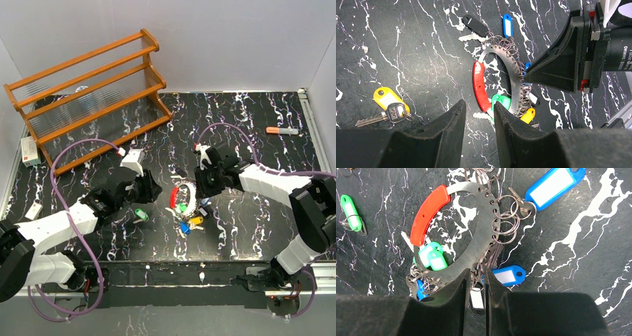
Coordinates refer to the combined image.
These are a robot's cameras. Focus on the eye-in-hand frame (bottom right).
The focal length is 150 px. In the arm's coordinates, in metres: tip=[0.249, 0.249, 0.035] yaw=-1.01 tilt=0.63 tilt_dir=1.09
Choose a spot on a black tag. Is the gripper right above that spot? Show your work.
Black tag: pixel (476, 299)
Where the gripper would land: (480, 267)
Error right in the picture ~ -0.009 m
Error up in the picture ~ -0.048 m
Picture right, in the arm's axes = (cos(yaw), sin(yaw)) = (cos(-1.01), sin(-1.01)) = (0.532, -0.847)
Picture up, in the arm's axes = (-sin(yaw), cos(yaw)) = (0.847, 0.532)
Move = error right * picture right + error up * picture up = -0.009 * (0.532, -0.847) + (-0.048) * (0.847, 0.532) = (-0.045, -0.018) m
Target = tip + move = (0.249, 0.249) + (-0.045, -0.018) = (0.204, 0.231) m
Length of the move = sqrt((-0.045)**2 + (-0.018)**2) = 0.048 m
Lined up (within 0.02 m)? 0.048 >= 0.02, so no
